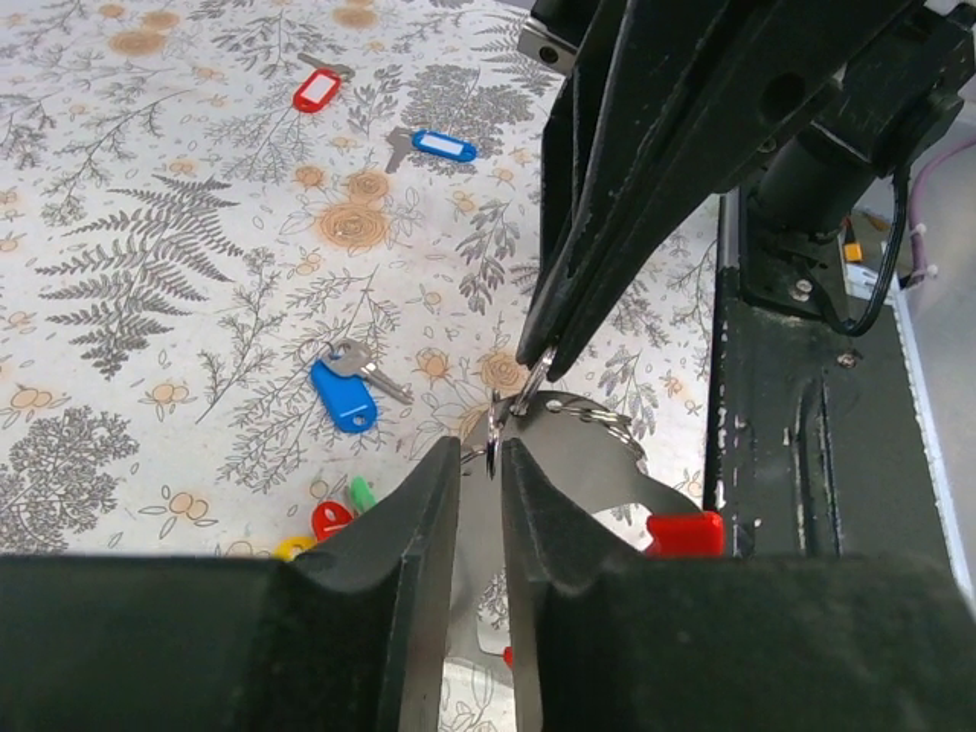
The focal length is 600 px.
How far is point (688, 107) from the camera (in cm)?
12.0
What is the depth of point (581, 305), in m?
0.142
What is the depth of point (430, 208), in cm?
39.2
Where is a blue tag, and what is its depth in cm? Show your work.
Position in the image: (346, 400)
Opposite edges: (325, 404), (361, 384)
Size in the image = √((361 − 325)² + (404 − 384)²) = 41 px
Physical size ≈ 2.0 cm
Depth = focal length × physical size ÷ size in the image = 600 × 2.0 ÷ 41 = 29.3 cm
